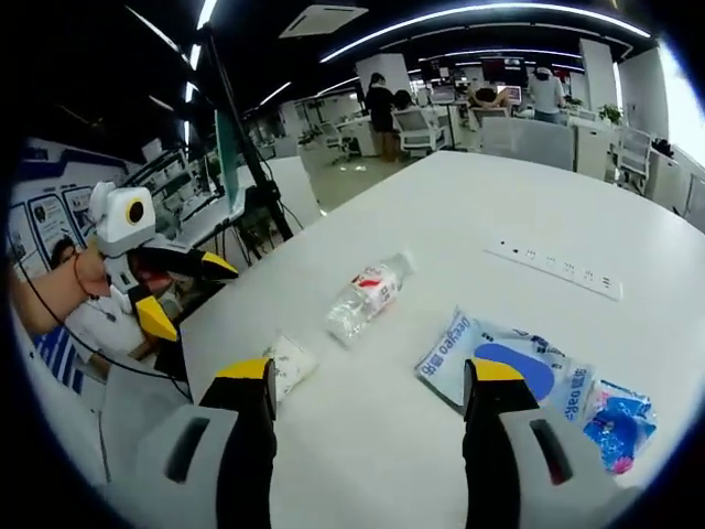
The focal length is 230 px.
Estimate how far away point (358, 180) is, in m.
3.093
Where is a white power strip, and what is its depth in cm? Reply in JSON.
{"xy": [562, 265], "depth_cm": 29.9}
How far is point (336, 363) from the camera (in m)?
0.292
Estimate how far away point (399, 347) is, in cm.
28.9
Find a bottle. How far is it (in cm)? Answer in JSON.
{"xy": [372, 289], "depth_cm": 31.7}
